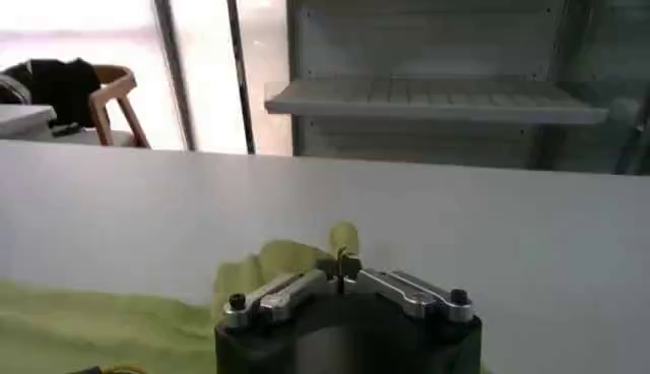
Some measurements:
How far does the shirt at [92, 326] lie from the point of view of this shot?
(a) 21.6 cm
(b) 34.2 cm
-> (a)
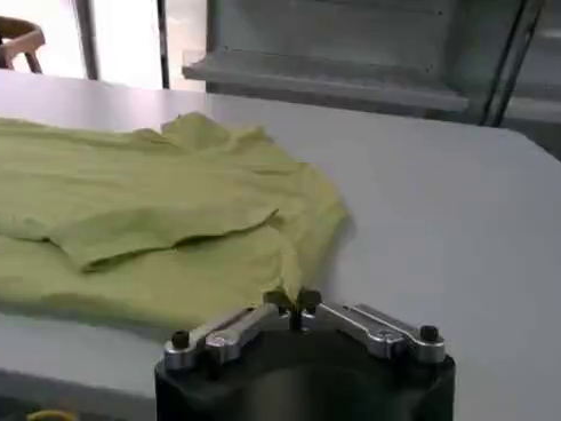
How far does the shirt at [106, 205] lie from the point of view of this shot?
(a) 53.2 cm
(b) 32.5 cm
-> (b)
